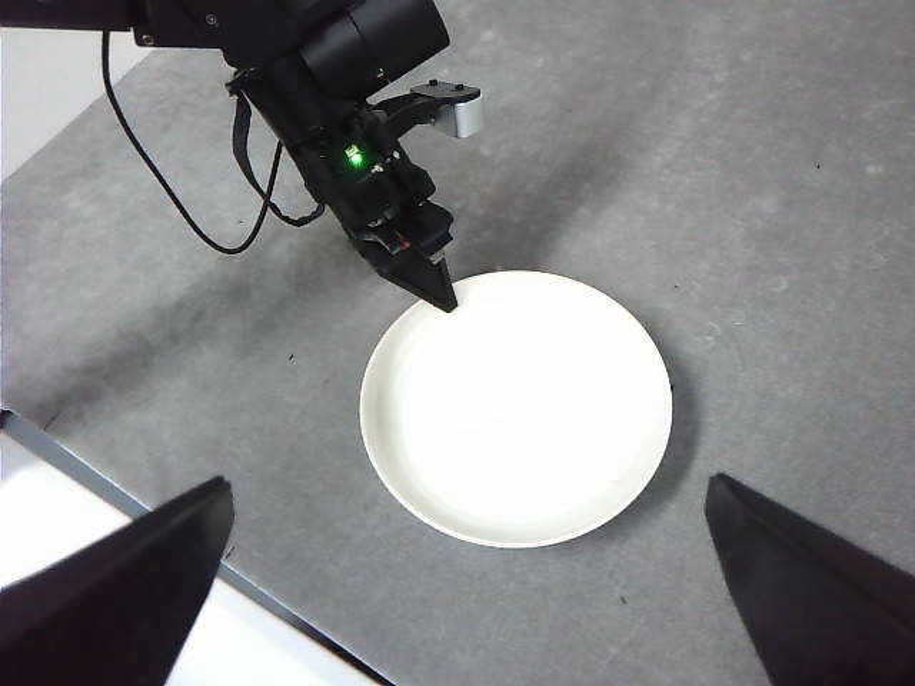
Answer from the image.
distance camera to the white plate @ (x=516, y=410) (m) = 0.459
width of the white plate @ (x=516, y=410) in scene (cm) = 21.4
